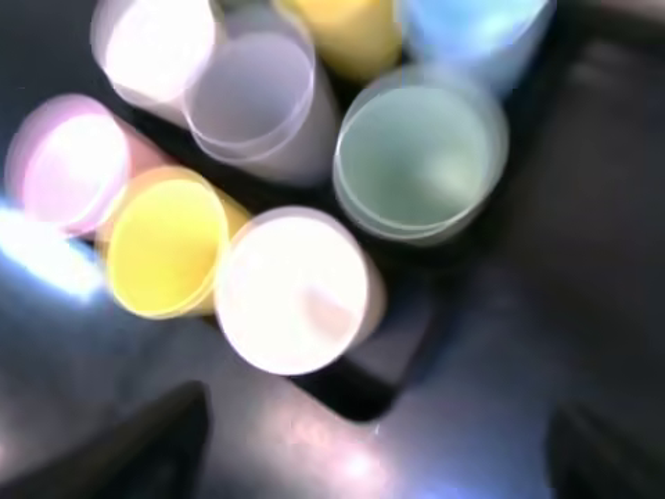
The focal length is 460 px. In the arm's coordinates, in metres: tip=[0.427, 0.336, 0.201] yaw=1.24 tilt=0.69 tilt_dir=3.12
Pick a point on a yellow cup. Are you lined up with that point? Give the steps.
Yellow cup: at (175, 223)
Where the gripper would land if it went straight down: (452, 358)
Gap right in the picture ≈ -0.141 m
Gap up in the picture ≈ 0.070 m
Picture right, in the arm's axes = (cos(yaw), sin(yaw)) = (cos(1.24), sin(1.24)) = (0.325, 0.946)
Picture up, in the arm's axes = (-sin(yaw), cos(yaw)) = (-0.946, 0.325)
Move = gap right · picture right + gap up · picture up = -0.141 · (0.325, 0.946) + 0.070 · (-0.946, 0.325) = (-0.112, -0.111) m
Target = tip + move = (0.427, 0.336) + (-0.112, -0.111) = (0.315, 0.225) m
Length of the move = √((-0.112)² + (-0.111)²) = 0.158 m
Lined up (within 0.02 m)? 0.158 ≥ 0.02, so no
